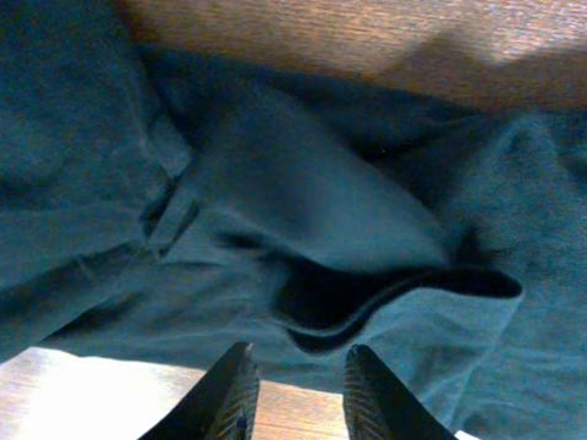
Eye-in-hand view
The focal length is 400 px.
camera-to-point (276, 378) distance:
8.2 inches
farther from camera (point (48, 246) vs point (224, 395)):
Point (48, 246)
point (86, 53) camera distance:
5.3 inches
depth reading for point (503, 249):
5.5 inches
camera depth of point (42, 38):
5.2 inches
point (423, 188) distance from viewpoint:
5.5 inches
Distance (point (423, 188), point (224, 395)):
4.0 inches
